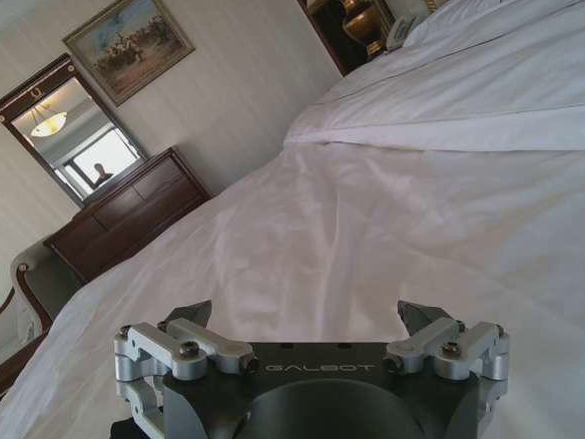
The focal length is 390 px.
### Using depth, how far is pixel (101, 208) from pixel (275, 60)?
~1.87 metres

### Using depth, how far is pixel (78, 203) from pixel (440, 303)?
~3.42 metres

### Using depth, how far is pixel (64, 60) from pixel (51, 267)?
~1.58 metres

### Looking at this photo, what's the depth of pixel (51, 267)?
~2.93 metres

